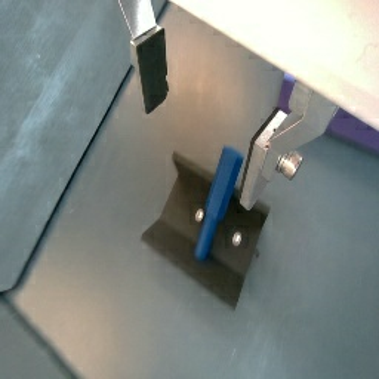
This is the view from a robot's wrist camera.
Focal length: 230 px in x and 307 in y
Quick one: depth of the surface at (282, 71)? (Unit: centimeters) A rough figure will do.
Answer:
34 cm
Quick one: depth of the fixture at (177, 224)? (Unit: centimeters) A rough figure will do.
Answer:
30 cm
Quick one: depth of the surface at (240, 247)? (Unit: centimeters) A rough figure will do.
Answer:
28 cm
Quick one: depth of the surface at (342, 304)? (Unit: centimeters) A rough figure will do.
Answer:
25 cm
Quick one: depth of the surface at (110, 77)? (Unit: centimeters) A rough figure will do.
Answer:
36 cm
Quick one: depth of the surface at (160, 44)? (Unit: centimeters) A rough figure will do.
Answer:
14 cm
